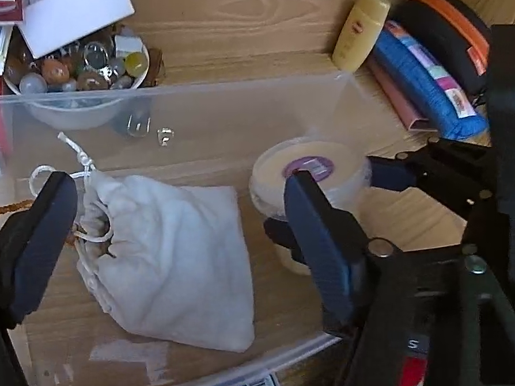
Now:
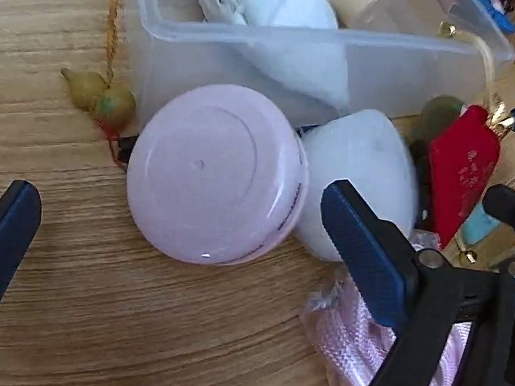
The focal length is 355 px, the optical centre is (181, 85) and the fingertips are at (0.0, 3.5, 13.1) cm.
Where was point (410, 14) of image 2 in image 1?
[353, 180]
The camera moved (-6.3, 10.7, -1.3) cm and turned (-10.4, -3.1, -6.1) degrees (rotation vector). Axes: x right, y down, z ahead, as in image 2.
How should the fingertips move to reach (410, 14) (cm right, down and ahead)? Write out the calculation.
In image 1: (353, 180)
Lens distortion: too large to triangulate
Estimated depth: about 26.6 cm
Right of the camera: about 20.5 cm
Down from the camera: about -6.4 cm
From the fingertips = (right, down, depth) - fingertips = (20.5, -6.4, 26.6) - (0.0, 3.5, 13.1) = (20.5, -9.9, 13.5) cm
Would closing now pinch that exact spot? no
